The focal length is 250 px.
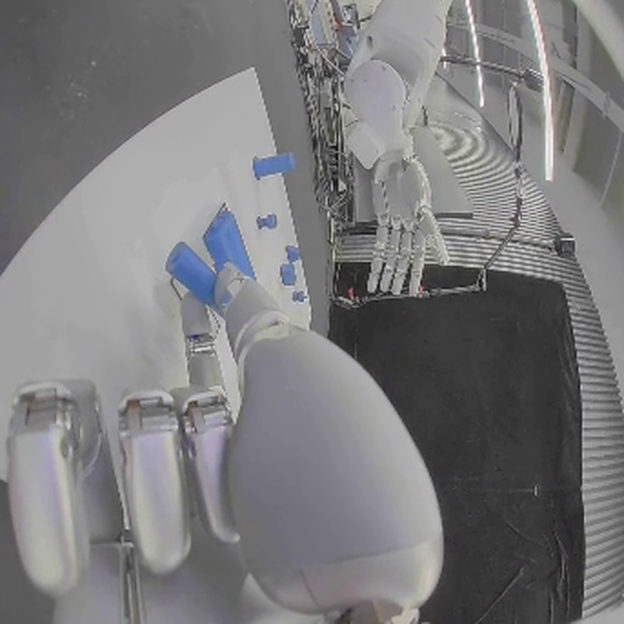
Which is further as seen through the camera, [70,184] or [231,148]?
[231,148]

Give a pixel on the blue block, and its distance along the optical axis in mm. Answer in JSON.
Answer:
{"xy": [233, 241], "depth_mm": 170}

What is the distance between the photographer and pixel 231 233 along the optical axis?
0.168 meters

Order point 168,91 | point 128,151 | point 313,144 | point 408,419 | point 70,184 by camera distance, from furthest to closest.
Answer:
point 408,419, point 313,144, point 168,91, point 128,151, point 70,184

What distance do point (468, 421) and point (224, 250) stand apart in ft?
3.820

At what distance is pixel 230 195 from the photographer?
0.712ft

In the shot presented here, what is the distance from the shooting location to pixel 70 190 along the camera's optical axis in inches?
3.03

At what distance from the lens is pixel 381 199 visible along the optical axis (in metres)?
0.394

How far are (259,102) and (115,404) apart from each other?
0.332 meters

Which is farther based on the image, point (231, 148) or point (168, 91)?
point (231, 148)

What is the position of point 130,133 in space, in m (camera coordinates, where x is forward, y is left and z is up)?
(0.111, 0.104, 0.094)

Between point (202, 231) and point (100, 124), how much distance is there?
99mm

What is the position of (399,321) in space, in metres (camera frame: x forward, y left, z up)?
(1.226, -0.443, -0.028)

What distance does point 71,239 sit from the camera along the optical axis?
7.9 centimetres

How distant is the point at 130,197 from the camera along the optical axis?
0.113m

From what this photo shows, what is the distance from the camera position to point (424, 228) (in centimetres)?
33.1

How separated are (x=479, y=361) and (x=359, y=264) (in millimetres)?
708

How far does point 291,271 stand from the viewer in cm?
33.8
